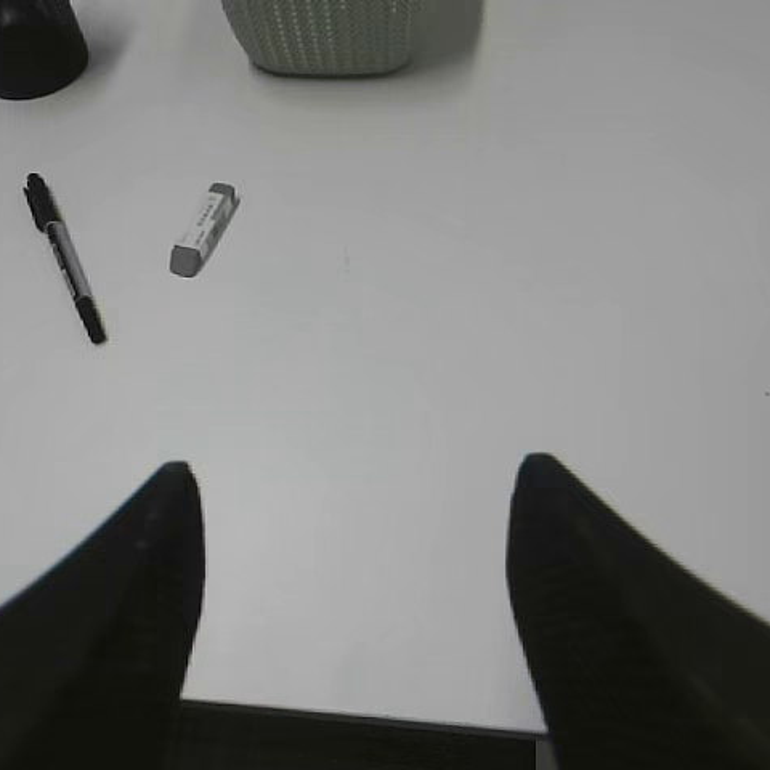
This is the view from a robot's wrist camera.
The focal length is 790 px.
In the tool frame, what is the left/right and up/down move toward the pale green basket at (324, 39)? left 1.2 centimeters, then up 4.9 centimeters
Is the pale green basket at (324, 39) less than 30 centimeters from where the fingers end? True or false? false
